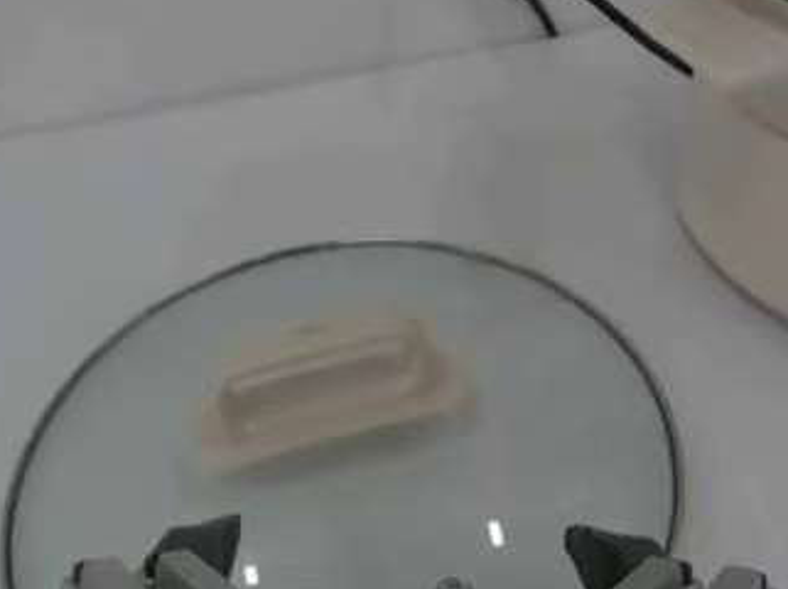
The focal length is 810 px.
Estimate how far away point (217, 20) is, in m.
0.578
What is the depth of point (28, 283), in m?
0.474
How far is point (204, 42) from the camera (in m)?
0.587
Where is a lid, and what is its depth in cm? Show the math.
Position in the image: (376, 396)
Edges: (11, 494), (656, 392)
Size in the image = sqrt((656 - 11)^2 + (494 - 392)^2) = 653 px
Actual size: about 28.6 cm
Depth = focal length * actual size / size in the image = 810 * 28.6 / 653 = 35.5 cm
